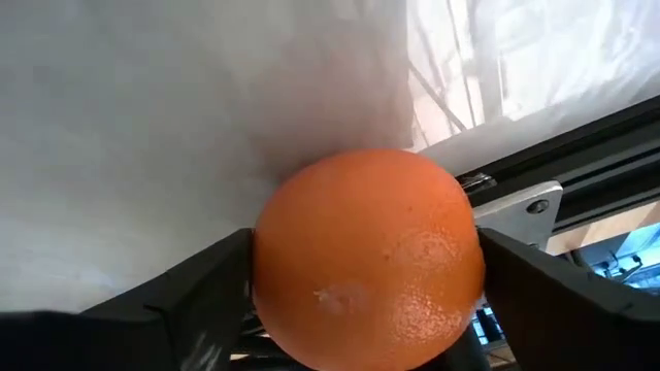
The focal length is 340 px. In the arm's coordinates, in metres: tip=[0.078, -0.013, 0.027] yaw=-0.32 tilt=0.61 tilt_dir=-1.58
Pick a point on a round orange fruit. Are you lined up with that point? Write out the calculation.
Round orange fruit: pixel (367, 257)
Where the gripper would land, going straight down: (339, 165)
Error right in the image ≈ -0.004 m
Error up in the image ≈ 0.023 m, after correcting for the viewing angle (in raw pixels, the point is below the landing spot)
Image right, in the arm's axes = (cos(yaw), sin(yaw)) = (cos(-0.32), sin(-0.32)) = (0.949, -0.315)
Image up, in the arm's axes = (-sin(yaw), cos(yaw)) = (0.315, 0.949)
Move = error right × image right + error up × image up = -0.004 × (0.949, -0.315) + 0.023 × (0.315, 0.949) = (0.003, 0.023) m
Goal = tip + move = (0.078, -0.013) + (0.003, 0.023) = (0.081, 0.010) m
Length of the move = √(0.003² + 0.023²) = 0.023 m
Lined up (within 0.02 m)? 0.023 ≥ 0.02, so no
